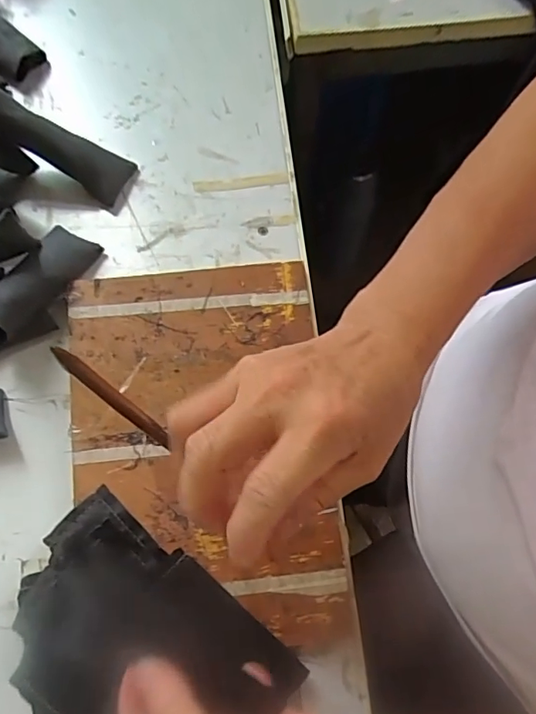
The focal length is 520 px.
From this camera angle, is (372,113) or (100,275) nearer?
(100,275)

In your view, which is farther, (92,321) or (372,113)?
(372,113)

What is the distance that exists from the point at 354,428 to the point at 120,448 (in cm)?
21.1

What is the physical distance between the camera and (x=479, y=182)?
290 mm

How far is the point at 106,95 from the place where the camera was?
1.535ft

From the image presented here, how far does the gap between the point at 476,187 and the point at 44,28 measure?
412 mm

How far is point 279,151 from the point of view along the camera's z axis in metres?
0.455

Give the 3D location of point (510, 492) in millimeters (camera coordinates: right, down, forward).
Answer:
(143, 81, 295)

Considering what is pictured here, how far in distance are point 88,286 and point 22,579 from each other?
0.214 meters

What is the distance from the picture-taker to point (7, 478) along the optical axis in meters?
0.356

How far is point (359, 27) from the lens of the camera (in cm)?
49.7

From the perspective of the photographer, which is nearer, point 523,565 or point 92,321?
point 523,565

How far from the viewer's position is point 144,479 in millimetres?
343

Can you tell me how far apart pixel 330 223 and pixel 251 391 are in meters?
0.757

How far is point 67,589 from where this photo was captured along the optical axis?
0.305 metres

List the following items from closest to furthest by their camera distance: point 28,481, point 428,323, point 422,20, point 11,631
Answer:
point 428,323, point 11,631, point 28,481, point 422,20

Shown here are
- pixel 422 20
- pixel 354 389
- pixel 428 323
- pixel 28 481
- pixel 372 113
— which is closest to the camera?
pixel 354 389

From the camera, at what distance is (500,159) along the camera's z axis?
0.953ft

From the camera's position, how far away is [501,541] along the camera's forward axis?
0.296 m

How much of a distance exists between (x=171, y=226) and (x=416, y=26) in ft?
0.920

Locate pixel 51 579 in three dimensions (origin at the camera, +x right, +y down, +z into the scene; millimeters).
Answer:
(-138, 142, 309)

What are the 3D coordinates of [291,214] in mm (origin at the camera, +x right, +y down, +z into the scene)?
(18, -109, 434)

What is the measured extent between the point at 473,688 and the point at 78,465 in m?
0.412
